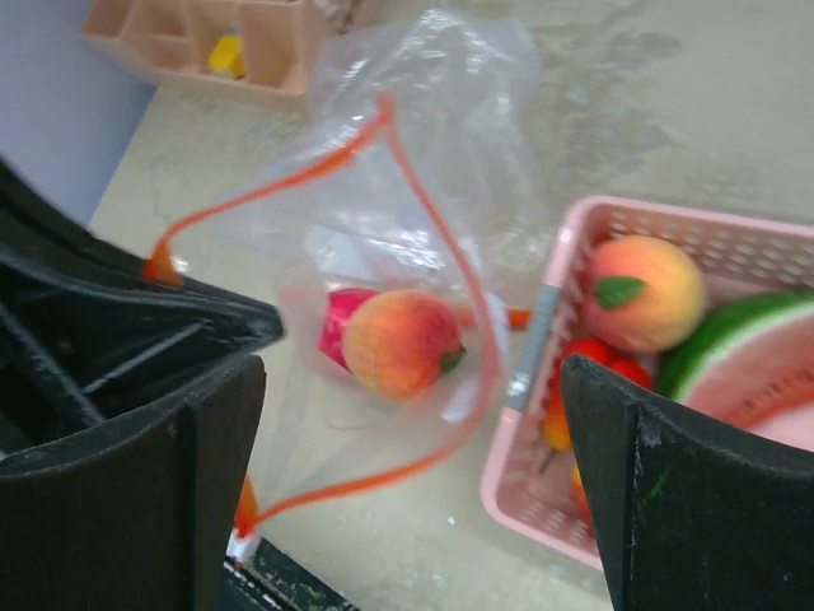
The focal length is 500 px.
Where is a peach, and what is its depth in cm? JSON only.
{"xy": [402, 344], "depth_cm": 29.0}
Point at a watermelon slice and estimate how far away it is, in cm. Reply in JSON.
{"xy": [742, 369], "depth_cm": 28.6}
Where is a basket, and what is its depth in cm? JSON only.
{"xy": [747, 255], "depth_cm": 29.9}
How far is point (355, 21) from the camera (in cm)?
51.8
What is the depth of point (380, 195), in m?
0.47
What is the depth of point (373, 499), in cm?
40.7
